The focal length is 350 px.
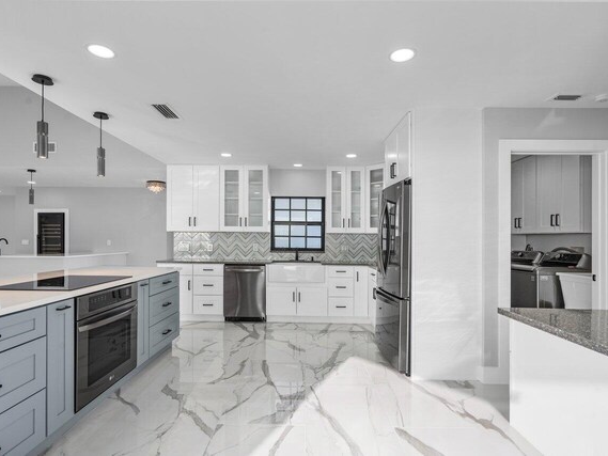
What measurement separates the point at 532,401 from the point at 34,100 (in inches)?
291

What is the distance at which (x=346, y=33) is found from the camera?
1.83 m

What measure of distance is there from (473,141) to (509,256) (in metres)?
1.00

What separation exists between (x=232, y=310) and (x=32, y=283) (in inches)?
108

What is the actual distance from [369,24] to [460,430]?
7.78ft

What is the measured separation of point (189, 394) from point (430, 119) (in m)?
2.89

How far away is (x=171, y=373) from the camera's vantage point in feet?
9.98

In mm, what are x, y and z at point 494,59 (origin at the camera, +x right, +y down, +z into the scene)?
(1136, -1008, 2107)

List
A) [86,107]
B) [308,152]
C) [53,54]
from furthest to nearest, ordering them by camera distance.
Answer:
[308,152]
[86,107]
[53,54]

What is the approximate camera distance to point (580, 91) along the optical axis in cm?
255

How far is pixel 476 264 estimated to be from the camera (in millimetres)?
2925

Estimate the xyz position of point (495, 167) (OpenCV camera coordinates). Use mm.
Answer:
(1573, -501, 2902)

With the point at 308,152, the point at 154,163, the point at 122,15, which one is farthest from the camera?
the point at 154,163

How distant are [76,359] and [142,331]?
0.88 m

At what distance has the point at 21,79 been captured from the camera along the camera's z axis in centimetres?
237

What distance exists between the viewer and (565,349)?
4.68 feet

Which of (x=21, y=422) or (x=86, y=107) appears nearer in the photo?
(x=21, y=422)

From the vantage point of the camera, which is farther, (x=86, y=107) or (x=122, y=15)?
(x=86, y=107)

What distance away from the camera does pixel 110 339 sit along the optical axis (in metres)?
2.47

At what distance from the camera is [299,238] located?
18.5 feet

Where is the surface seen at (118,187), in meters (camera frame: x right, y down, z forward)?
(-4.12, -0.90, 7.77)

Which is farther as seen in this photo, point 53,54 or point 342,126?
point 342,126

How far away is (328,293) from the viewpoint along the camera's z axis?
4853 millimetres
